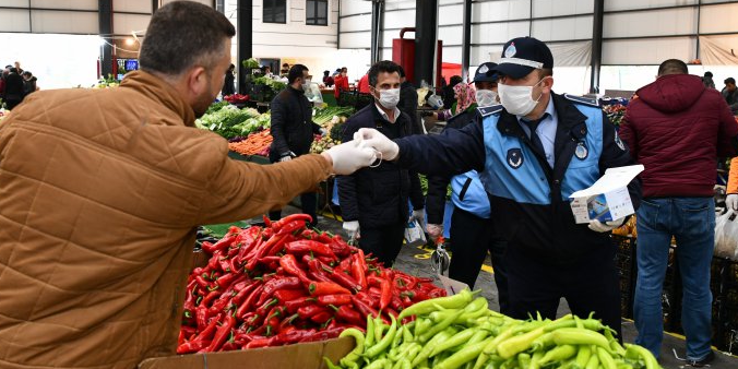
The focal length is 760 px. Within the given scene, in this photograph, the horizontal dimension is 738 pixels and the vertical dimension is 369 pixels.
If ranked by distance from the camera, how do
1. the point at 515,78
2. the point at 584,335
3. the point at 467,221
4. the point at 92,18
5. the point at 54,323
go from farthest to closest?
the point at 92,18 > the point at 467,221 > the point at 515,78 > the point at 584,335 > the point at 54,323

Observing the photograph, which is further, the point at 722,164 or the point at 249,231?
the point at 722,164

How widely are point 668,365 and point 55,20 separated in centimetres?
3417

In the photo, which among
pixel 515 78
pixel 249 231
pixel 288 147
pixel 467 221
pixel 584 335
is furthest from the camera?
pixel 288 147

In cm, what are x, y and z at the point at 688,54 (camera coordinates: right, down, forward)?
(1035, -423, 2521)

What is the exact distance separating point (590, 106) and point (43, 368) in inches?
107

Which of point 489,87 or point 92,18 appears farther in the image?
point 92,18

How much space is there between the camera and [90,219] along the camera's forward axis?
1909mm

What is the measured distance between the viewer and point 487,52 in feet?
108

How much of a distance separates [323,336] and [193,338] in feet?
2.37

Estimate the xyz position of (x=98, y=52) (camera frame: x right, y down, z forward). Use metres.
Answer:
(-12.64, -6.16, 35.35)

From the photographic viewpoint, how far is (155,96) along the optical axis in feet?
6.76

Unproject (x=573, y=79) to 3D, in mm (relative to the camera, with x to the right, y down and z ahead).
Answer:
(7873, -4055, 29751)

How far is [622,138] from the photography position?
542cm

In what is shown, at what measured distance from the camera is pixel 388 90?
557 centimetres

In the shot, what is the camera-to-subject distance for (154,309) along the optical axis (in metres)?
2.12

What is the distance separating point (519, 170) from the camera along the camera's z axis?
3.61 meters

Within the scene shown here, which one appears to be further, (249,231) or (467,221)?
(467,221)

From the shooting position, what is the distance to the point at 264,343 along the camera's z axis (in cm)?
327

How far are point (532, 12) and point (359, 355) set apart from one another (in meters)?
29.4

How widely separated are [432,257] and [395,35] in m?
32.4

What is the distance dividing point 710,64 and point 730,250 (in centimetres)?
2076

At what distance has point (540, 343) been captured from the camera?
7.59ft
